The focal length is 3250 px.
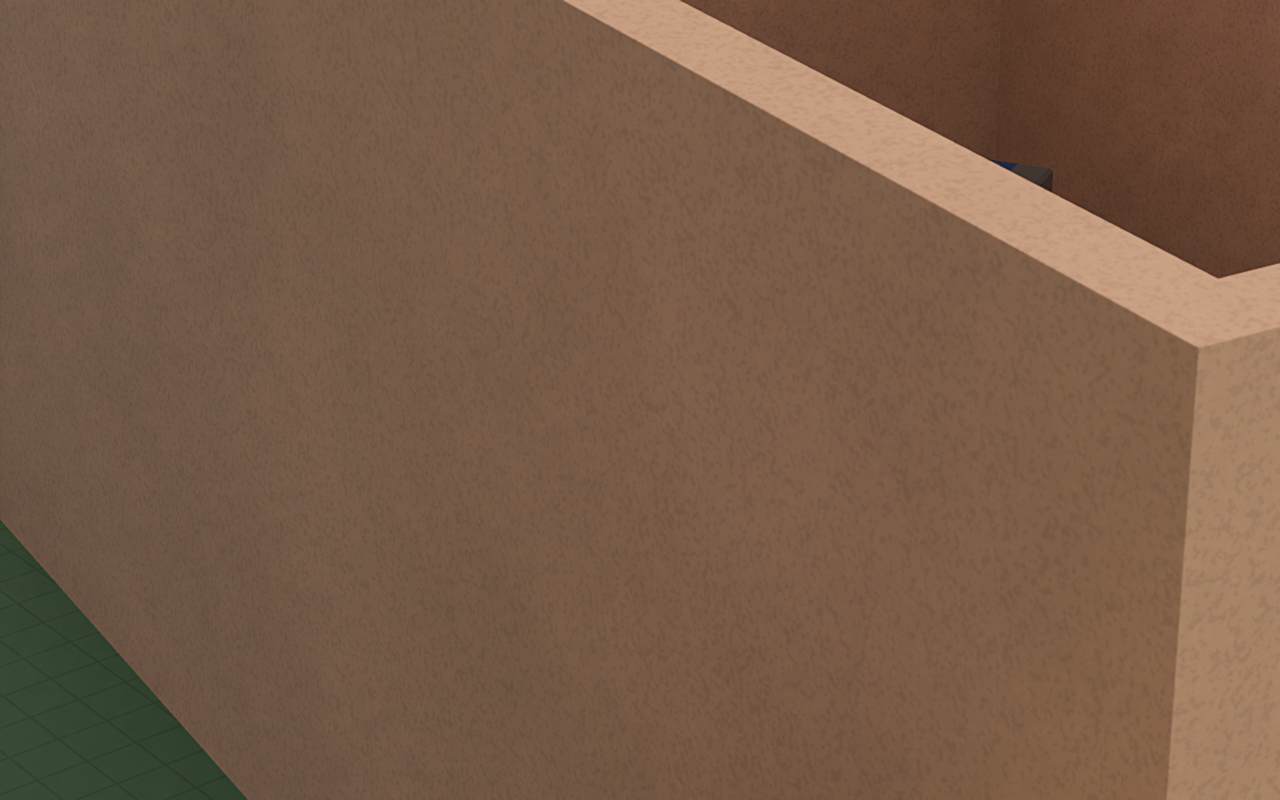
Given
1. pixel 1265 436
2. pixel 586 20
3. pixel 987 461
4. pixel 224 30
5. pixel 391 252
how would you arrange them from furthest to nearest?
1. pixel 224 30
2. pixel 391 252
3. pixel 586 20
4. pixel 987 461
5. pixel 1265 436

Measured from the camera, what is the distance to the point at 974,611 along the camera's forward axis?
1.080 ft

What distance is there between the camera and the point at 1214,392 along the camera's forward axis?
290mm

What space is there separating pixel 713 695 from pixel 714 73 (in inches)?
3.00

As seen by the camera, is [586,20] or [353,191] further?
[353,191]

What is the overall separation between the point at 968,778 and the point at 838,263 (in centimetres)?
5.5

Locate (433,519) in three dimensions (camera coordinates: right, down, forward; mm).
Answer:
(-28, 16, 447)

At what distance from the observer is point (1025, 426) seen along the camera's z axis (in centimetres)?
31.4

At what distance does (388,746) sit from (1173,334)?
0.707 feet

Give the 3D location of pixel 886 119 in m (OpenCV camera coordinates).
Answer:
(0.026, -0.029, 0.342)

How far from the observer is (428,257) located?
0.429 meters

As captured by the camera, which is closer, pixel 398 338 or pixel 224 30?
pixel 398 338

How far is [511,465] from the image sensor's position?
420 millimetres

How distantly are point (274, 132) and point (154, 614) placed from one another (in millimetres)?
127

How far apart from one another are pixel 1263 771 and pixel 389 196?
0.549ft

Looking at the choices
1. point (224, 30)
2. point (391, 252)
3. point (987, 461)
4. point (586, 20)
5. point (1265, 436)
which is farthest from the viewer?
point (224, 30)

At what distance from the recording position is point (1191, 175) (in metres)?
0.689

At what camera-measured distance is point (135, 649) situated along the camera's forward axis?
0.578 metres

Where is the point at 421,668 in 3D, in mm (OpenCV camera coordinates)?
(-31, 38, 462)

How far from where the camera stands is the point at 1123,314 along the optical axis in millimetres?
296

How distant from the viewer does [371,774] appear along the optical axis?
488mm

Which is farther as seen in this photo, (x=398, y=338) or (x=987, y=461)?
(x=398, y=338)

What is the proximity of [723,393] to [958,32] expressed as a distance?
0.381 m
